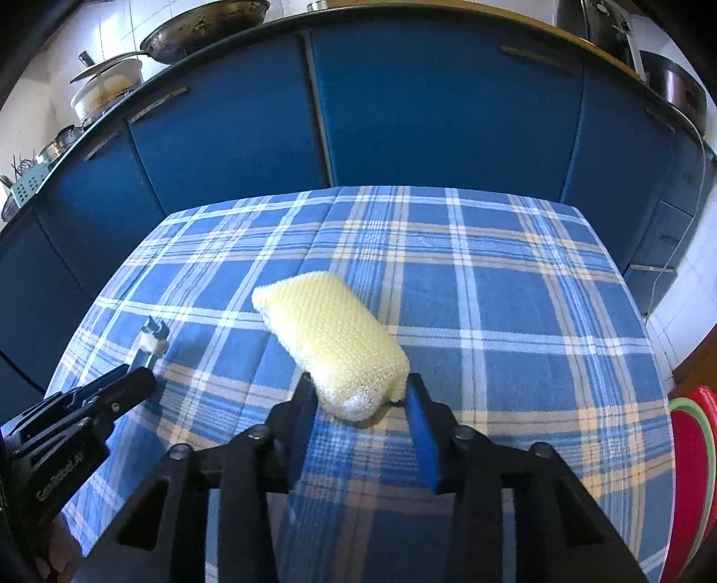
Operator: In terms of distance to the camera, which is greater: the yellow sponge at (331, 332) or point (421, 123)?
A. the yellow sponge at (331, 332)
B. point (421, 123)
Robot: B
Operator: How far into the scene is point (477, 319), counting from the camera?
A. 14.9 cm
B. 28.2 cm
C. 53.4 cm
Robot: A
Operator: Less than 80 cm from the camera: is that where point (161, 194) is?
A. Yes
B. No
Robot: A
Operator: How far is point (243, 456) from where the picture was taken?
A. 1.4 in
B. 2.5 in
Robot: B
